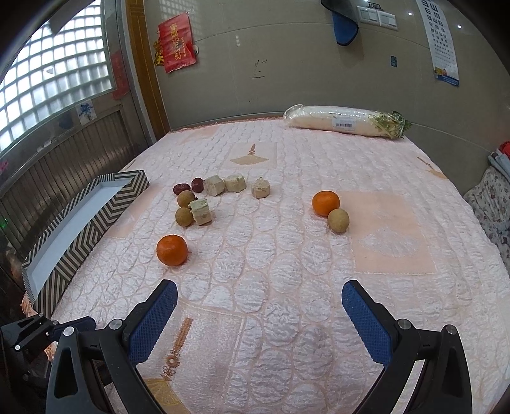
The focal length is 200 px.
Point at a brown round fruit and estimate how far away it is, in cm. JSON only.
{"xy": [186, 196], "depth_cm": 25.5}
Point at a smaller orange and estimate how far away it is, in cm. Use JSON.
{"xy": [324, 202], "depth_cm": 20.7}
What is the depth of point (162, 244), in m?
0.18
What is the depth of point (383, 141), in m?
0.37
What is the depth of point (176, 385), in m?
0.11
